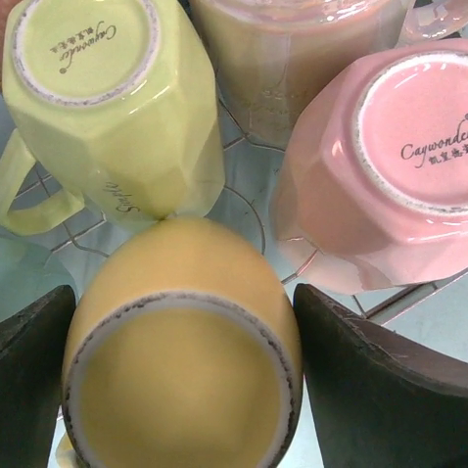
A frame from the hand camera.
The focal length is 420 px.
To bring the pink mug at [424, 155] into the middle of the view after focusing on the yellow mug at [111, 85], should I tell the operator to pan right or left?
right
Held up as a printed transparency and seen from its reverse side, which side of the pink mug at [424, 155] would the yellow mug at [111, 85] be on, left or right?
right
